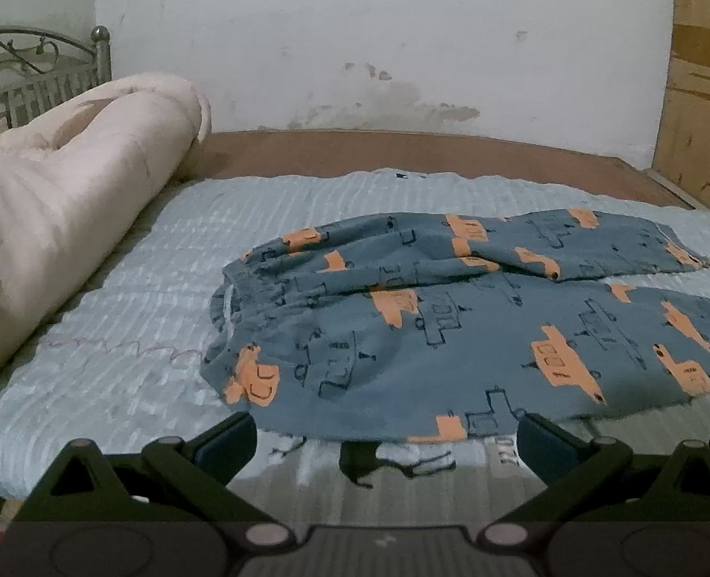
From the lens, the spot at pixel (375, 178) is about 68 cm away.
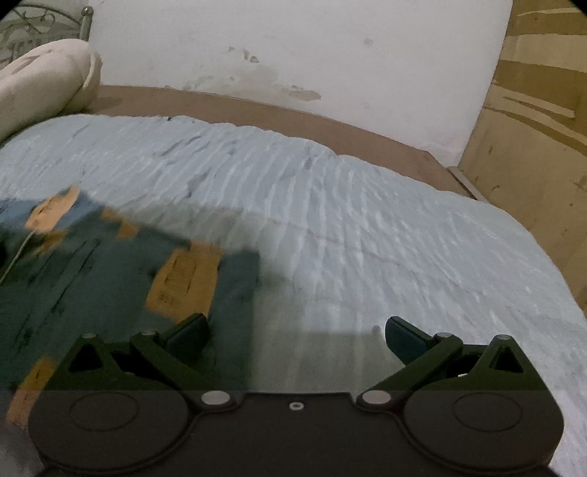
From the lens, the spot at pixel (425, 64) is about 90 cm away.
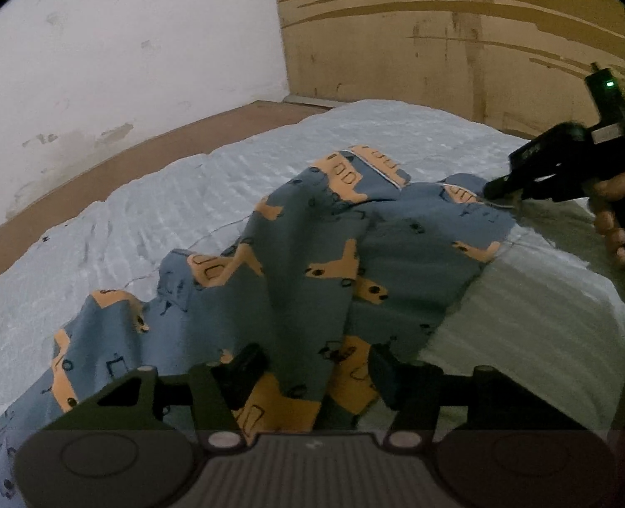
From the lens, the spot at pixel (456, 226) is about 25 cm away.
